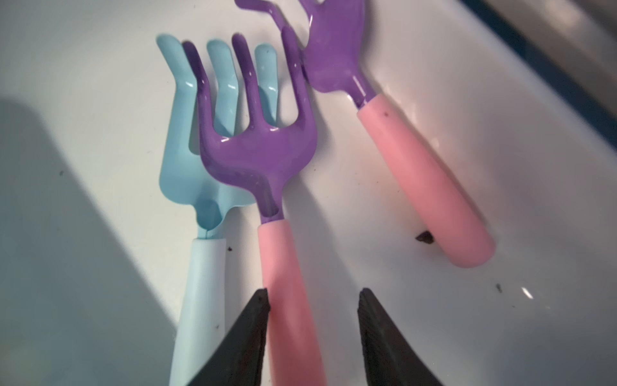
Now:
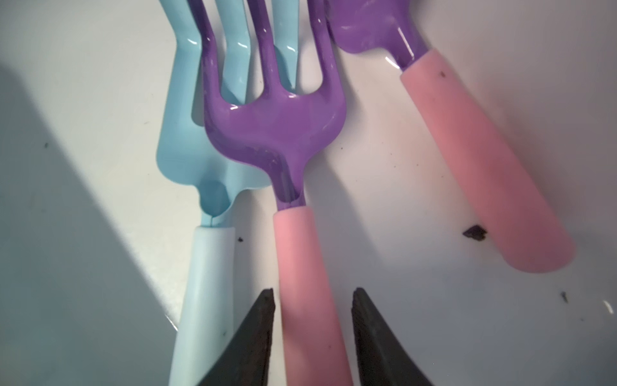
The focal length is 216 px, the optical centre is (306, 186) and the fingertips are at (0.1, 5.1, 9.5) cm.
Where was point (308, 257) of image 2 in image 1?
[286, 262]
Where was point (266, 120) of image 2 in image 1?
[252, 149]
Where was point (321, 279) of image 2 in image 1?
[297, 279]
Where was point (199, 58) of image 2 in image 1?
[195, 97]
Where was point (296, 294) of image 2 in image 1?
[277, 294]
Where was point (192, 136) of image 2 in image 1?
[189, 163]
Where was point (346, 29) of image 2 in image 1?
[316, 73]
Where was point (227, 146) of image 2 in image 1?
[219, 172]
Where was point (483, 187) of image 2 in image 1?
[427, 200]
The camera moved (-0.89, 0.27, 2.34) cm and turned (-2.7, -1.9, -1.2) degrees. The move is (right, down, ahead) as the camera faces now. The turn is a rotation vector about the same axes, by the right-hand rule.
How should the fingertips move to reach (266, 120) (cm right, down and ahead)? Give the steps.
Match in image 1: (252, 149)
Lens distortion: small, but non-square pixels can throw off triangulation
Estimated depth ≈ 10.5 cm
Right of the camera ≈ -2.0 cm
Down from the camera ≈ -3.0 cm
Offset = (right, down, depth) - fingertips = (-2.0, -3.0, 10.5) - (0.1, 5.1, 9.5) = (-2.1, -8.1, 1.0) cm
If I closed now, would that point be between the fingertips? no
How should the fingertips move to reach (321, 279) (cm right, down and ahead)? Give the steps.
Match in image 1: (297, 279)
Lens distortion: small
Corrected for the turn = (297, 279) rotated by (2.7, 1.9, 1.2) degrees = (302, 267)
Shift in x = 302 - 321 = -19 px
Pixels from centre = 302 - 306 = -4 px
Depth = (focal length · move right - pixels from centre · move ahead) / shift = (216 · (-0.89) - (-4) · 2.34) / (-19) = (-192.24 - (-9.36)) / (-19) = -182.88 / (-19) = 9.6 cm
Right of the camera ≈ 0.7 cm
Down from the camera ≈ 3.9 cm
Offset = (right, down, depth) - fingertips = (0.7, 3.9, 9.6) - (0.1, 5.1, 9.5) = (0.6, -1.2, 0.1) cm
If I closed now, would that point be between the fingertips? maybe
